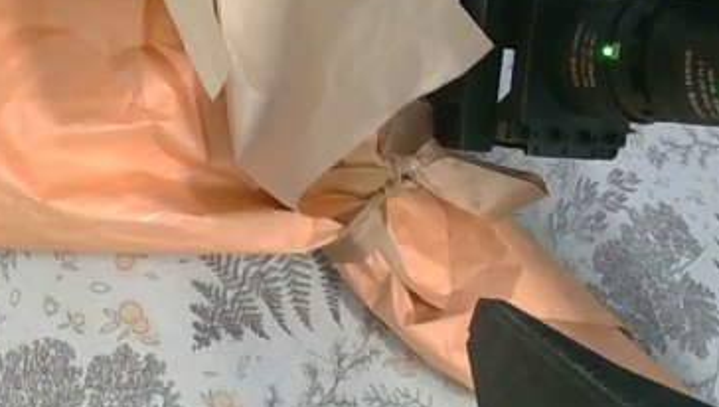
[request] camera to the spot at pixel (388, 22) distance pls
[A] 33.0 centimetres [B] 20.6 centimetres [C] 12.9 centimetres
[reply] A
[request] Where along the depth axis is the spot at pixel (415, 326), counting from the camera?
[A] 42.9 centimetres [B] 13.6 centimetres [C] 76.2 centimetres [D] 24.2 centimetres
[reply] A
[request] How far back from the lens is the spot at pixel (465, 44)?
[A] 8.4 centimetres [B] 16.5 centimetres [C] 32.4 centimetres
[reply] C
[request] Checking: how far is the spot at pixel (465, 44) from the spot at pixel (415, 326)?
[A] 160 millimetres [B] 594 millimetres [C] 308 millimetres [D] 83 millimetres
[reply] A
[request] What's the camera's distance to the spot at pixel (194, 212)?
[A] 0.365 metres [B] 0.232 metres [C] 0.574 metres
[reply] A
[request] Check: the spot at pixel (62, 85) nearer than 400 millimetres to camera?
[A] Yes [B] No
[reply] A
